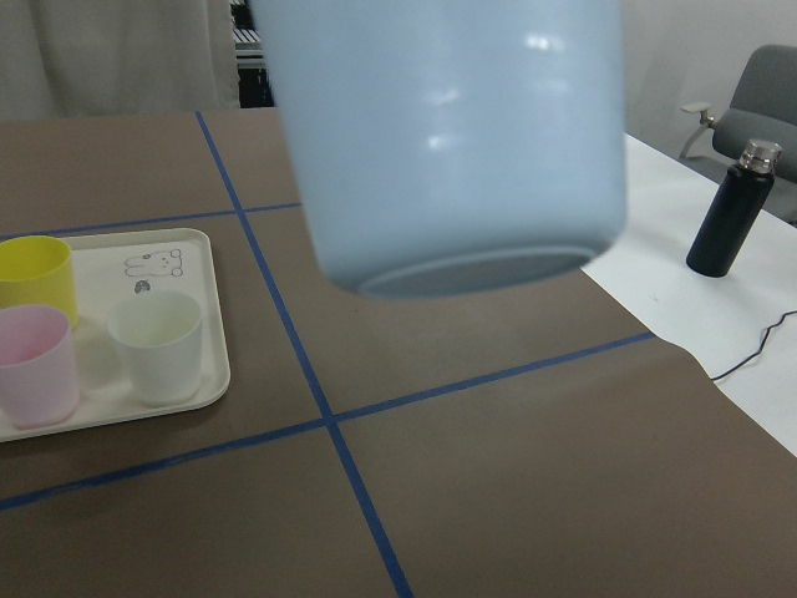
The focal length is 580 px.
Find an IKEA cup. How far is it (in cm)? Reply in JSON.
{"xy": [452, 127], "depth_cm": 13.2}
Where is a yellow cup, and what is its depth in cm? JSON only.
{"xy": [37, 274], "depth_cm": 57.1}
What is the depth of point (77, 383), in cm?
49.9
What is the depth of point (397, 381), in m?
0.573
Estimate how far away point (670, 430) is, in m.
0.555
